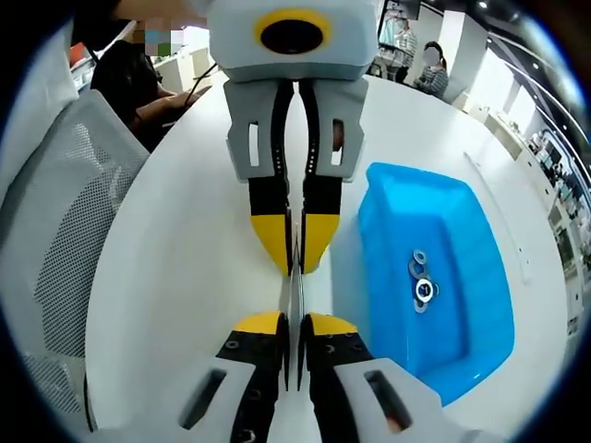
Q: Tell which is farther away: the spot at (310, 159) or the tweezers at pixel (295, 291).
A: The tweezers at pixel (295, 291)
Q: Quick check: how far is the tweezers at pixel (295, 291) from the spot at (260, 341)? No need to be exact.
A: 0.06 metres
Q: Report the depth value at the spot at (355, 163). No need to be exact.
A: 0.10 metres
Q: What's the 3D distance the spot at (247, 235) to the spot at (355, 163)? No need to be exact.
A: 0.10 metres
